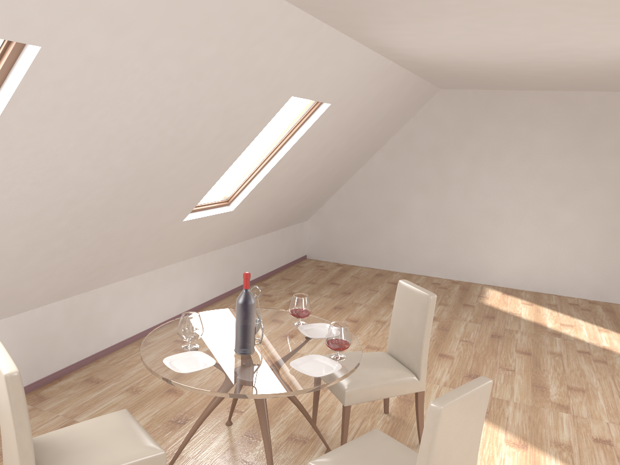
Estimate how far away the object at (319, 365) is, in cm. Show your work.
Endpoints: (293, 360), (334, 372)
Actual span: about 21.6 cm
Span in pixels = sqrt((334 - 293)^2 + (372 - 360)^2) = 43 px
Focal length: about 540 px
Distance from the camera = focal length * actual span / span in pixels = 540 * 21.6 / 43 = 271.3 cm
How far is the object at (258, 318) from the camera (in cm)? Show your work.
Endpoints: (255, 285), (260, 343)
Actual span: about 31.9 cm
Span in pixels = sqrt((260 - 255)^2 + (343 - 285)^2) = 58 px
Distance from the camera = focal length * actual span / span in pixels = 540 * 31.9 / 58 = 297.0 cm
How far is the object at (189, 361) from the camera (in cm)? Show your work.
Endpoints: (168, 367), (211, 356)
Actual span: about 21.8 cm
Span in pixels = sqrt((211 - 168)^2 + (367 - 356)^2) = 44 px
Distance from the camera = focal length * actual span / span in pixels = 540 * 21.8 / 44 = 267.5 cm
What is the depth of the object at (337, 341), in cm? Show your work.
Endpoints: (337, 321), (337, 361)
Actual span: about 20.7 cm
Span in pixels = 361 - 321 = 40 px
Distance from the camera = focal length * actual span / span in pixels = 540 * 20.7 / 40 = 279.4 cm
